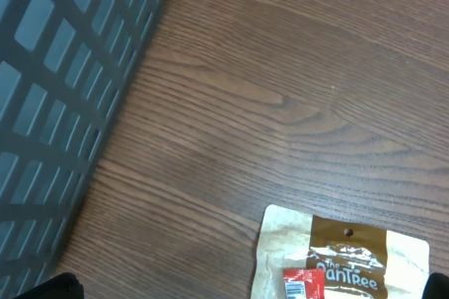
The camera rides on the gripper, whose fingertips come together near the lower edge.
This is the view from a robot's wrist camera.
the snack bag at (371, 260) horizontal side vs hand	right
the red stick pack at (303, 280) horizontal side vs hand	right
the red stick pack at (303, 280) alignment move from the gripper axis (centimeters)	4.6 right / 11.7 down
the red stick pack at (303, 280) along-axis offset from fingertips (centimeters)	12.7
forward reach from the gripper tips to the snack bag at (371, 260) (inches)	5.8
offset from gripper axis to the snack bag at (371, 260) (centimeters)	10.8 right / 11.3 down
